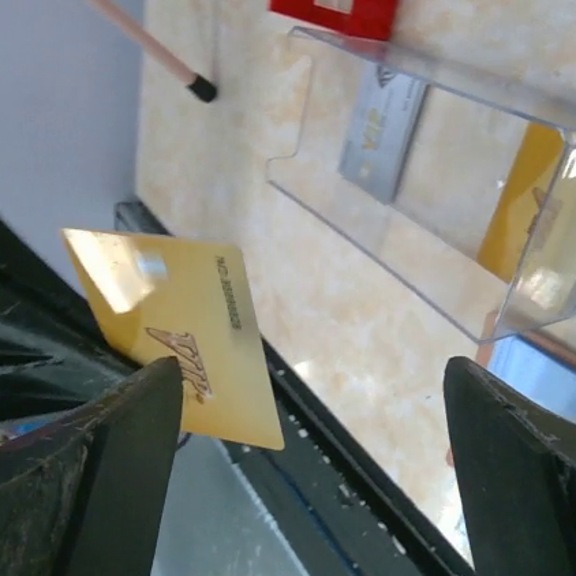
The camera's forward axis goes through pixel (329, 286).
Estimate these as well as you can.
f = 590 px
Tell me the coordinates of the grey card in the camera's frame of reference, where the axes are x forward, y right, z up, in millimeters. -> 381, 33, 99
